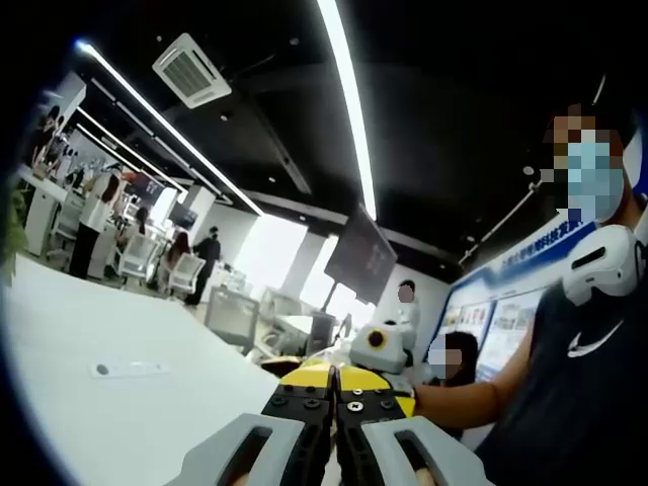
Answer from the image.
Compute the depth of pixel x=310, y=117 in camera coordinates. Estimated at 82.8 in.
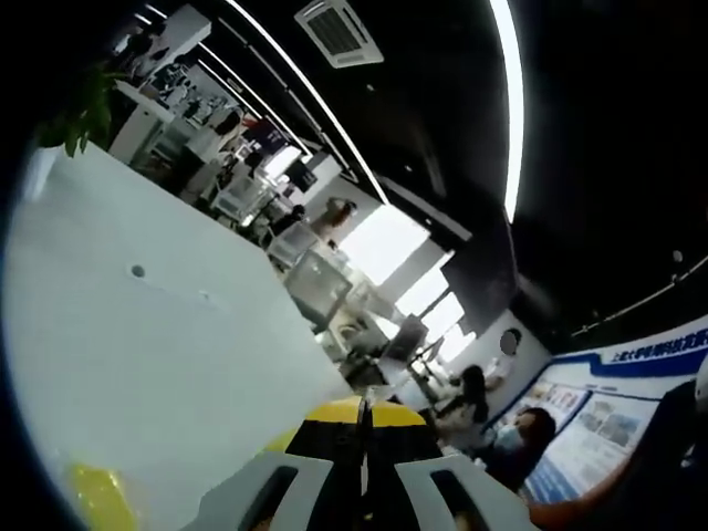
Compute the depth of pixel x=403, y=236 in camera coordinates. Estimated at 209.6 in.
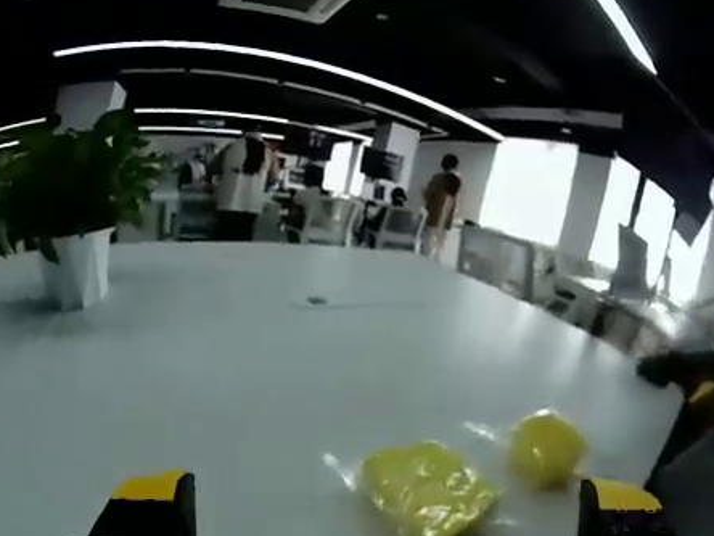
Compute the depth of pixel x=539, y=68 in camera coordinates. Estimated at 114.7 in.
